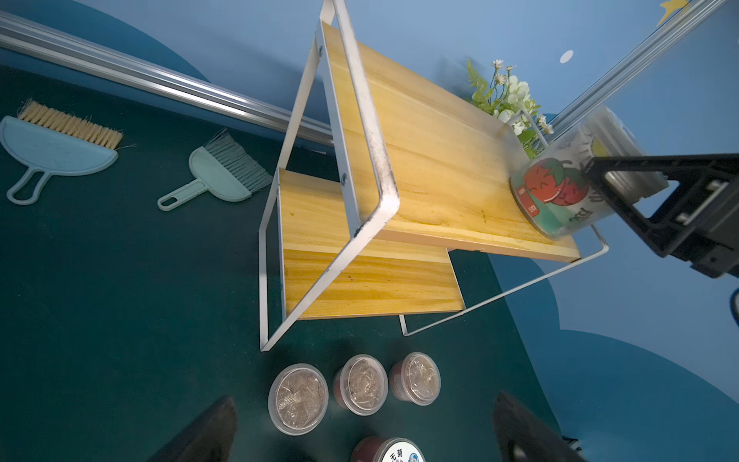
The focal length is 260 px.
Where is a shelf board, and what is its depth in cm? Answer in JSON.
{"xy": [455, 153], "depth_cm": 23.6}
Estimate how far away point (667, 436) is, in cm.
52.7
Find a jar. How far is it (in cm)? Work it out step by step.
Pixel: (360, 380)
Opposite edges: (342, 367), (382, 404)
Apparent size = √((382 − 342)² + (404 − 367)²) = 54 px
Real size ≈ 7.8 cm
Distance = focal length × real size ÷ apparent size = 260 × 7.8 ÷ 54 = 37.6 cm
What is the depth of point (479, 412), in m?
0.539
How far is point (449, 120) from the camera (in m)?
0.259
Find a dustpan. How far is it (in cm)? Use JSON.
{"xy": [75, 161], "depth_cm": 37.1}
